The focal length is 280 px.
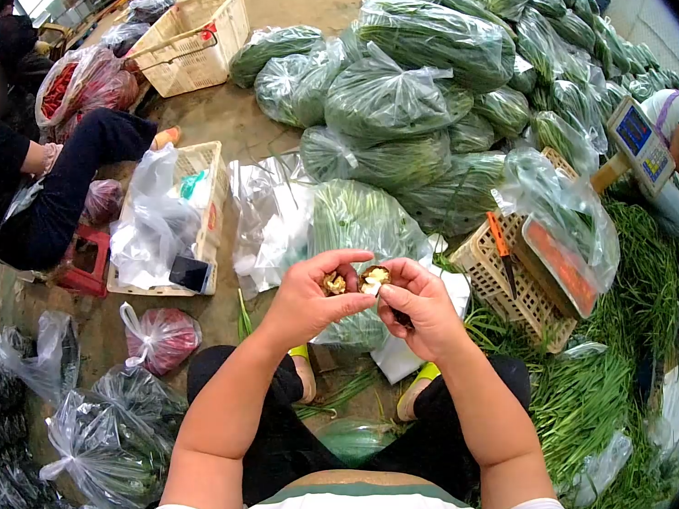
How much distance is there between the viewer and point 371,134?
2.051 ft

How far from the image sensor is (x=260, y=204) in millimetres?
849

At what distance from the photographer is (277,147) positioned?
3.031 feet

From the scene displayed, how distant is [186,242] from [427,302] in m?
0.622

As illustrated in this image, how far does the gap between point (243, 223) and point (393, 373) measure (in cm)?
60.0

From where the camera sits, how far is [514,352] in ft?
2.049

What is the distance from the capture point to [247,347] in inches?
9.84

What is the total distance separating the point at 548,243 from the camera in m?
0.509

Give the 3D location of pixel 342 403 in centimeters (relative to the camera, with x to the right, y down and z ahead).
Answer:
(1.3, 39.2, 66.8)

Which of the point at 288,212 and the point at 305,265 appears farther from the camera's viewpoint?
the point at 288,212

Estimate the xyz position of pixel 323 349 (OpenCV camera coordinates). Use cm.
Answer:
(-3.9, 24.5, 69.3)

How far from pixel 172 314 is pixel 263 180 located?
20.10 inches

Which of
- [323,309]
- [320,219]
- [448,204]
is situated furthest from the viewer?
[448,204]

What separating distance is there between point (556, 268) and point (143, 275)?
1055 mm

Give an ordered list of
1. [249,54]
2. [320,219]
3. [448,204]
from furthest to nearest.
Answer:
[249,54], [448,204], [320,219]

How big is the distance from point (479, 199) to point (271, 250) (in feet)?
1.935

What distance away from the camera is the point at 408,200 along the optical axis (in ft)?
2.456

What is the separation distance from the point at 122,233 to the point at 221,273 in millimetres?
333

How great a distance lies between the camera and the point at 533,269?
0.565 metres

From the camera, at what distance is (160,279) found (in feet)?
2.153

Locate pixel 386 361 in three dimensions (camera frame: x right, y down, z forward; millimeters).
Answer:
(123, 272, 674)

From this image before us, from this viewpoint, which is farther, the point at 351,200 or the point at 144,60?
the point at 144,60
